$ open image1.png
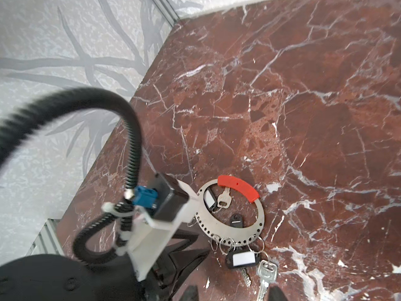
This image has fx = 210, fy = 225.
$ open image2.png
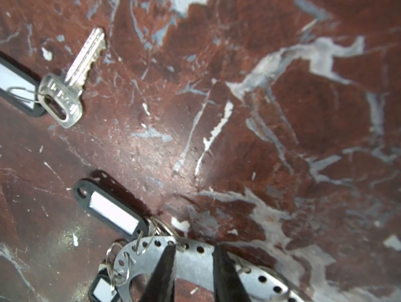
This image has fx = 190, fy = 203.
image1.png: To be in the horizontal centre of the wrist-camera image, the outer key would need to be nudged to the left.
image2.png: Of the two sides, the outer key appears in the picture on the left.
